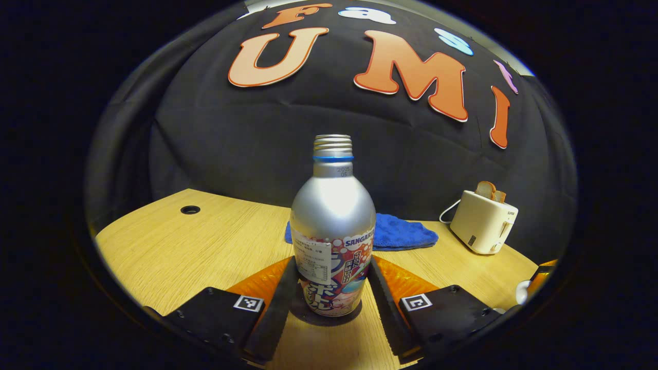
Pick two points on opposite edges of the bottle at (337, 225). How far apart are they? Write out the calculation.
Physical span ≈ 5.4 cm
Edge pixels: (290, 225), (374, 225)
Span in the image = 374 - 290 = 84 px
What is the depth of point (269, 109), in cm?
31.8
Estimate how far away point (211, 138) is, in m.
0.331
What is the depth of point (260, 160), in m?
0.357
